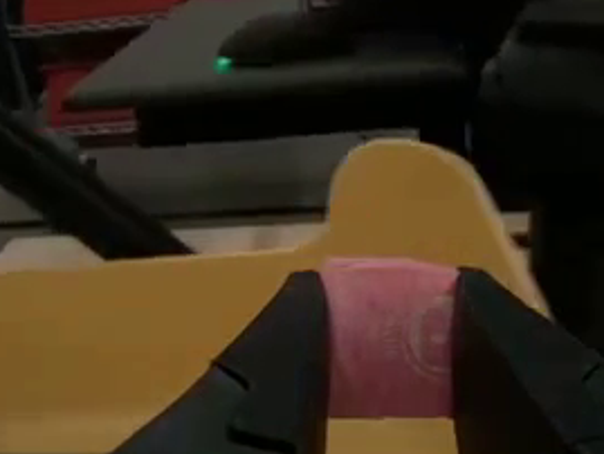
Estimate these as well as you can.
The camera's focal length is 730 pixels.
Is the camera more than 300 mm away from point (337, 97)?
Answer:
yes
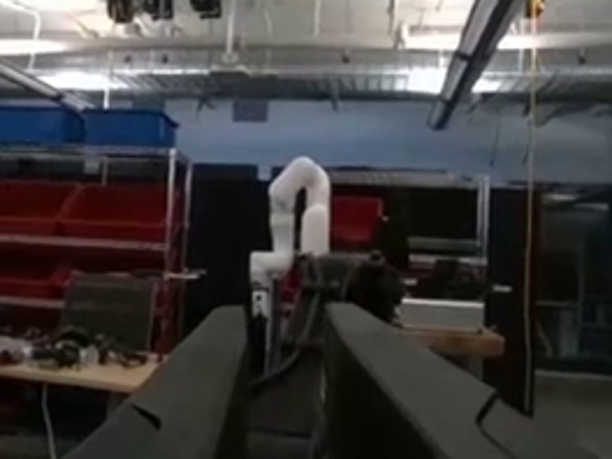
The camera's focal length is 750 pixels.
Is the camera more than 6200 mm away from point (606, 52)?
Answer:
no
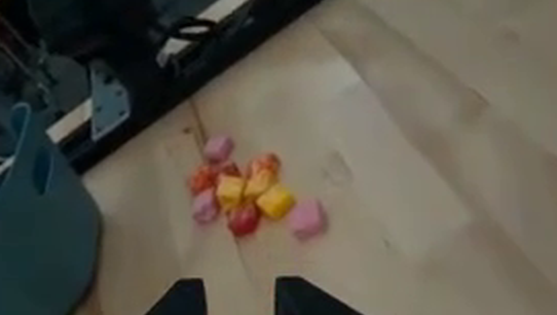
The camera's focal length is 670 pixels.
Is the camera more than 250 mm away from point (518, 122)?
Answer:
yes
